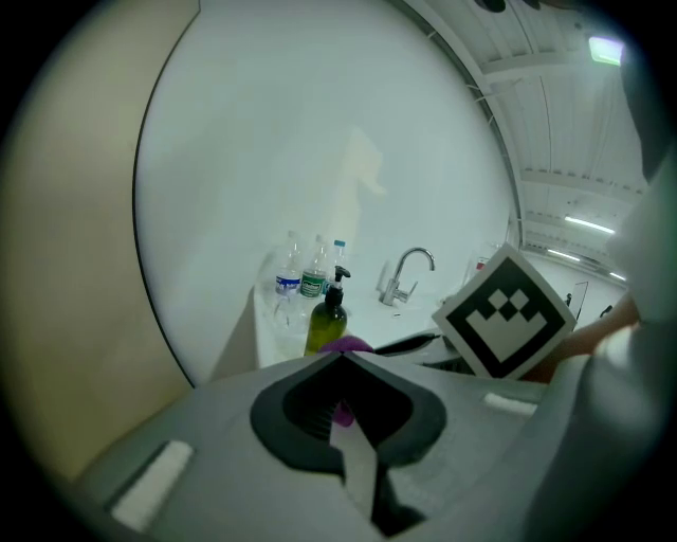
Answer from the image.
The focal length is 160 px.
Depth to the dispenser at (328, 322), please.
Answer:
Roughly 23.2 cm from the viewpoint.
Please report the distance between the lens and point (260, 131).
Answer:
The camera is 32.7 cm from point (260, 131).
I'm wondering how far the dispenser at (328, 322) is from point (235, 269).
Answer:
I'd say 33.3 cm.
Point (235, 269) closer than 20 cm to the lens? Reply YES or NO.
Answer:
NO
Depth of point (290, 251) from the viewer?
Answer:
The camera is 38.0 cm from point (290, 251).
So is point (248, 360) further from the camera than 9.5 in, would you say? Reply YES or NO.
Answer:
YES
